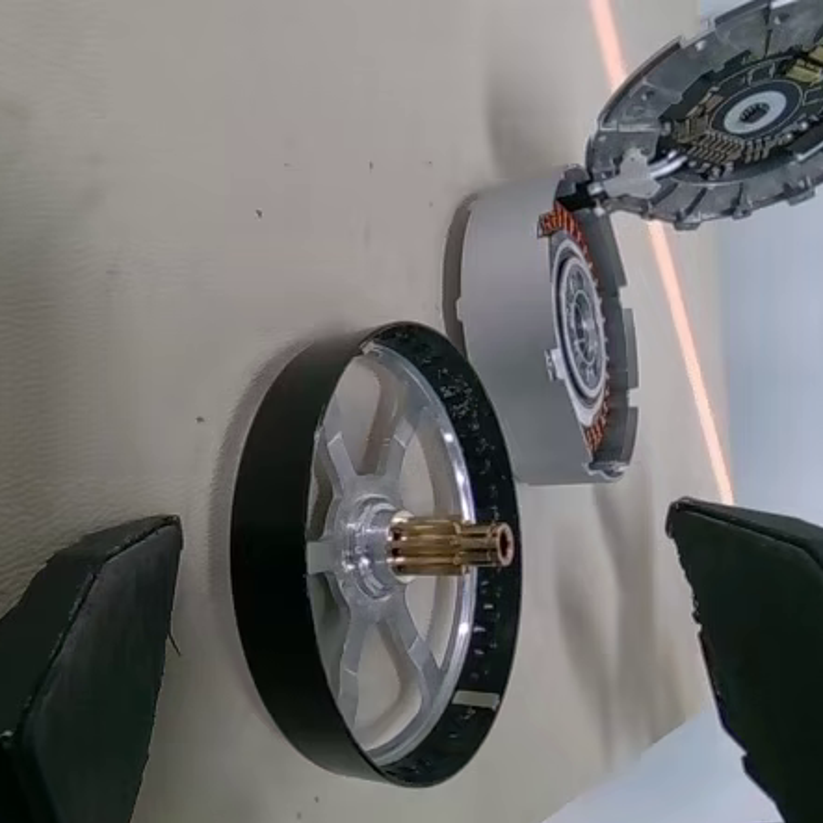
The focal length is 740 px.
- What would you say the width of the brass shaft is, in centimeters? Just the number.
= 1.0
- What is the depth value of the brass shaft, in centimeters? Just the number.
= 13.2
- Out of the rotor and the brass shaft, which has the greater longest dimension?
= rotor
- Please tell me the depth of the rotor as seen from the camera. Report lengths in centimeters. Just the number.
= 13.5
